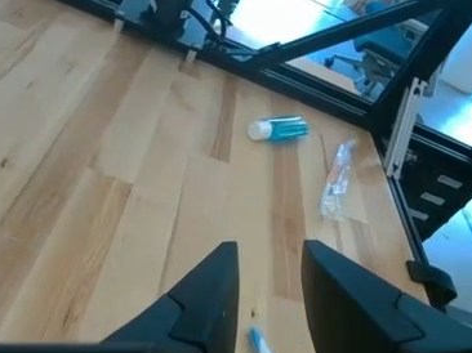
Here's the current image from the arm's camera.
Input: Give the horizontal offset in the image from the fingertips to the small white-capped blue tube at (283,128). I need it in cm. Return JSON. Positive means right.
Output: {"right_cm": 4.7}
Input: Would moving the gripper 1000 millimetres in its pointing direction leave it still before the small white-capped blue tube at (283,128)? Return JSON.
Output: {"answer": false}
